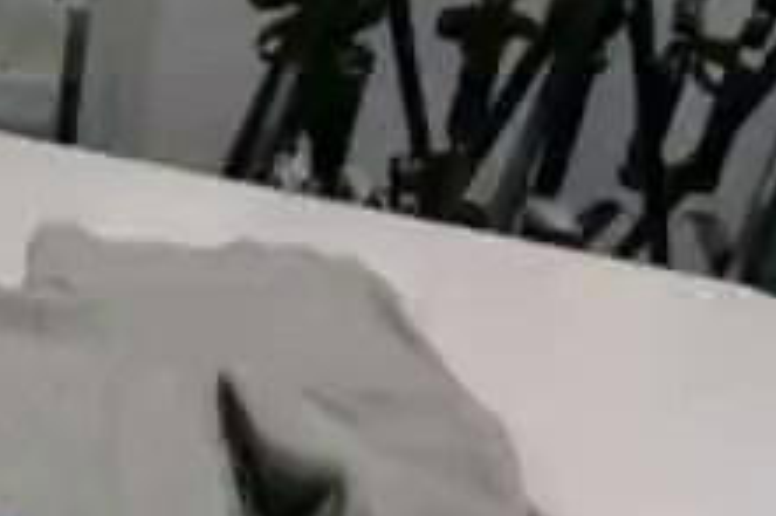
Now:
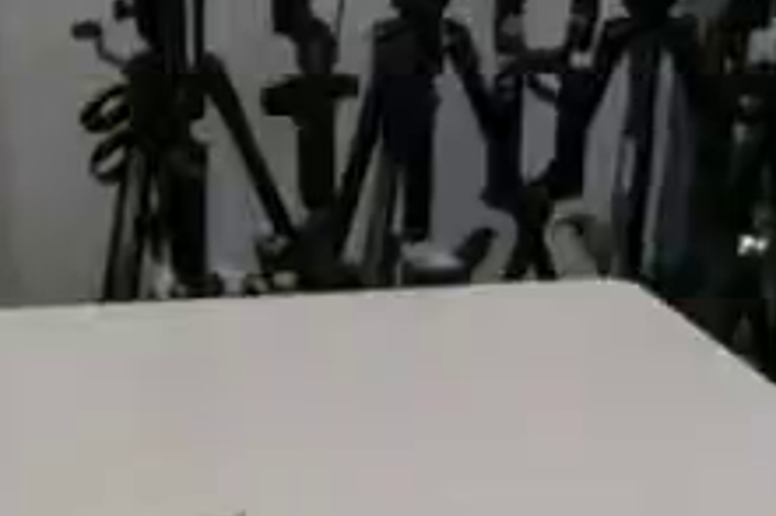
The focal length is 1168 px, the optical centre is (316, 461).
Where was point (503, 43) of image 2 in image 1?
[680, 22]
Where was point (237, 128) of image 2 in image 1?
[401, 41]
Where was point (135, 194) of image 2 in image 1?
[291, 83]
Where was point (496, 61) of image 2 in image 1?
[669, 38]
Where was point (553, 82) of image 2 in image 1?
[717, 73]
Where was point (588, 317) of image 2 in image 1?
[726, 317]
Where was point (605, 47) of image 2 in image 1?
out of view
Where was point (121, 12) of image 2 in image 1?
out of view
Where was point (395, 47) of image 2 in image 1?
out of view
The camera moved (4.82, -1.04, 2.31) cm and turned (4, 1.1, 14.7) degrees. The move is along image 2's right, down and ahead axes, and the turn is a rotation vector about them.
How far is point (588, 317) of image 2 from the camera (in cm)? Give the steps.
Same point in image 1: (726, 317)
Lens distortion: small
Corrected for the turn = (726, 317) rotated by (-4, -1.1, -14.7) degrees = (659, 304)
Shift in x = 659 − 588 = 71 px
Pixels from centre = 659 − 316 = 343 px
Depth = (focal length × move right − pixels from centre × move ahead) / shift = (1168 × 4.82 − 343 × 2.31) / 71 = (5629.76 − 792.33) / 71 = 4837.43 / 71 = 68.1 cm
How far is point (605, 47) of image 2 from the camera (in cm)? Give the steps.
Same point in image 1: out of view, so can't triangulate
Depth ≈ 131.6 cm
